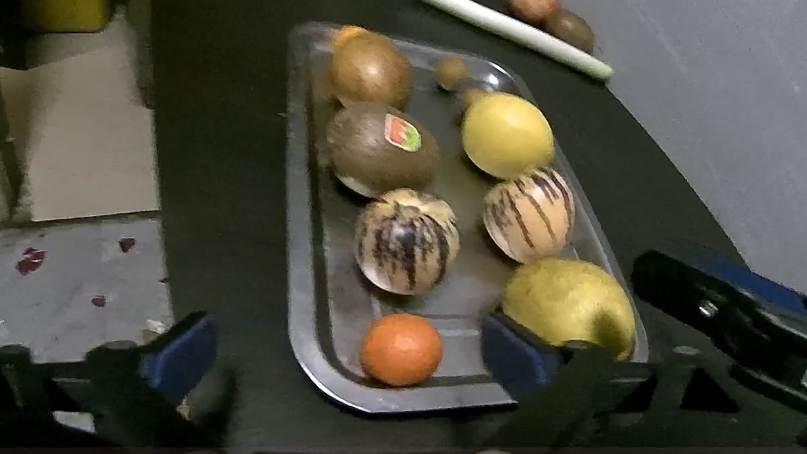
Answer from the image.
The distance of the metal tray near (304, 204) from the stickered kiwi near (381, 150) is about 5 cm.
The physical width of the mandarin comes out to 3 cm.
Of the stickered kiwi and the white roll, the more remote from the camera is the white roll.
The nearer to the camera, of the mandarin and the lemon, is the mandarin.
